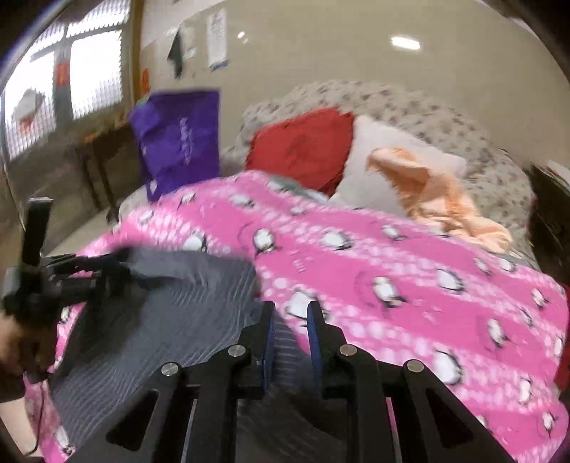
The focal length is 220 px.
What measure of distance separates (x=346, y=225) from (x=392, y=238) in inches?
3.52

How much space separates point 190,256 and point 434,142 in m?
0.779

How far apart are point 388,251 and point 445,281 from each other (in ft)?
0.348

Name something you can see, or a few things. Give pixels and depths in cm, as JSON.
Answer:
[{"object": "grey pinstriped garment", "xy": [160, 320], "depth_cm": 20.5}, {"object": "red cushion", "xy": [303, 146], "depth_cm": 67.9}, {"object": "crumpled peach-coloured cloth", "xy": [434, 192], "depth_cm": 43.7}, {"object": "pale flower-patterned headboard", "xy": [427, 114], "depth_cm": 53.0}, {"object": "purple fabric carrier bag", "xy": [177, 142], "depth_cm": 53.1}, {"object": "white pillow", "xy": [363, 178], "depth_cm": 59.1}]

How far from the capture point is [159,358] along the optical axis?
17.7 centimetres

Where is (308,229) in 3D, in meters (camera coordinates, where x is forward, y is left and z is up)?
(0.388, -0.039, 0.039)

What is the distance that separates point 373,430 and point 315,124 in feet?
2.587

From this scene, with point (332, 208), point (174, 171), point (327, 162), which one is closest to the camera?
point (332, 208)

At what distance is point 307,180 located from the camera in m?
0.694

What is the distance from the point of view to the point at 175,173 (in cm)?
56.9

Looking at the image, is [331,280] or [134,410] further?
[331,280]

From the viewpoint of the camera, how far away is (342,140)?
646mm

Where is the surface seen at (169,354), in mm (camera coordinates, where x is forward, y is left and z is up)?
(180, 118, -104)

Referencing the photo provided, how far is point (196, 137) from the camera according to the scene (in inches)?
21.78

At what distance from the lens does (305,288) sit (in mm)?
279

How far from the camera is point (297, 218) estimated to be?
0.423m

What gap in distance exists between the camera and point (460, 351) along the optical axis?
186 millimetres
